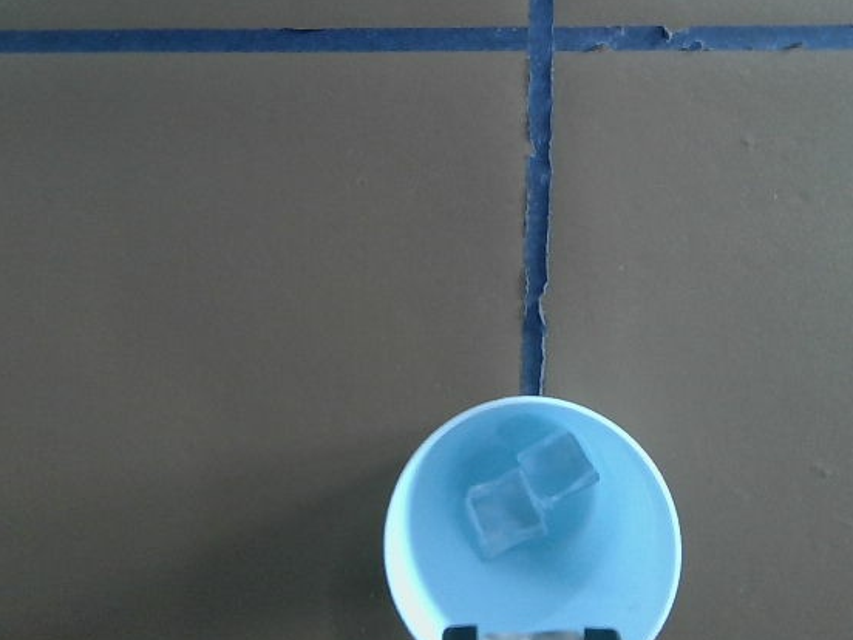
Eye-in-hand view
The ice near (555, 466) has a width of 0.02 m.
